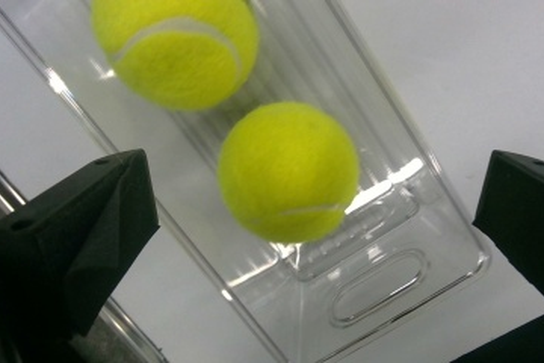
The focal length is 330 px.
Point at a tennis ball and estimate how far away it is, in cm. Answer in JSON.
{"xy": [287, 167], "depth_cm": 13.0}
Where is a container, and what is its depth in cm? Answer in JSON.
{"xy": [321, 294], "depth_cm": 21.5}
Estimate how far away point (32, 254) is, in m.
0.053
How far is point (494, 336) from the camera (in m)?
0.222
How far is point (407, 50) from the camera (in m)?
0.181
